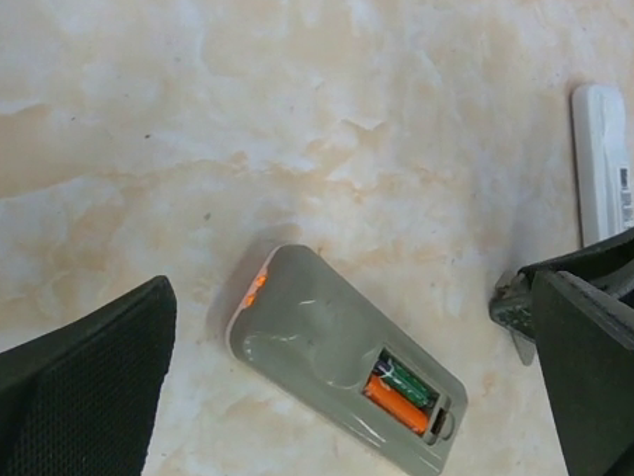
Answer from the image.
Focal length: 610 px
Question: What distance separates the white remote at (605, 162) from the camera (inches)? Answer in JSON.
Answer: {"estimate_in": 15.0}

Question: What is the distance between the camera and the surface at (166, 469) (inches)? Answer in JSON.
Answer: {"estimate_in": 8.5}

Question: distance from the white remote at (605, 162) to the surface at (477, 381) (inches)? Answer in JSON.
Answer: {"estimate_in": 6.7}

Question: How distant is the surface at (174, 222) from the surface at (284, 313) (inches)? Answer in JSON.
Answer: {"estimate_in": 2.0}

Question: What's the depth to the surface at (205, 457) (inches)? Answer in JSON.
Answer: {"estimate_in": 8.9}

Question: What distance is the surface at (174, 222) from the camera at (inches)? Answer in JSON.
Answer: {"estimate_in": 8.6}

Question: From where this photo was taken, how far away is the surface at (543, 128) (inches)? Answer in JSON.
Answer: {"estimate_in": 14.5}

Question: I want to know how far the surface at (166, 469) is from the surface at (543, 128). Give it in inches. Answer in JSON.
Answer: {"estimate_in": 11.3}

